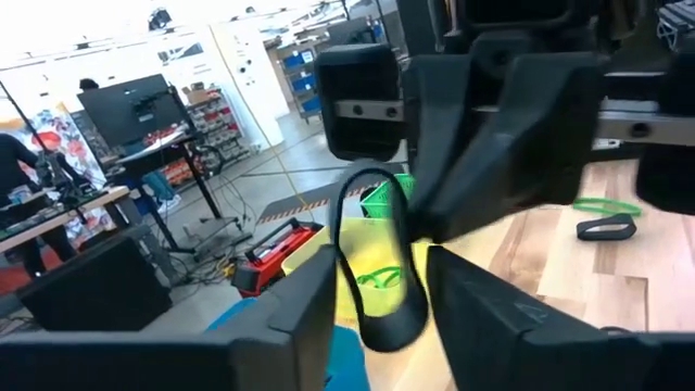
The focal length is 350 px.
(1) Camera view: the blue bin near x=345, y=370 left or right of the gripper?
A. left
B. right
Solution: A
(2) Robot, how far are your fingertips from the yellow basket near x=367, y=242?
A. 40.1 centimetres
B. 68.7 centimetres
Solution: A
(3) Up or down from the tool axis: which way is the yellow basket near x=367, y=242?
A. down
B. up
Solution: A
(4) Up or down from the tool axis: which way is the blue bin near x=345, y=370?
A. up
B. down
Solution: B
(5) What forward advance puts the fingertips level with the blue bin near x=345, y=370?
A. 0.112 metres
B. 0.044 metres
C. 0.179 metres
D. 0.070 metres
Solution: A
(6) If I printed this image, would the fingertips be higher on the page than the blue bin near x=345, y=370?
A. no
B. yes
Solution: B
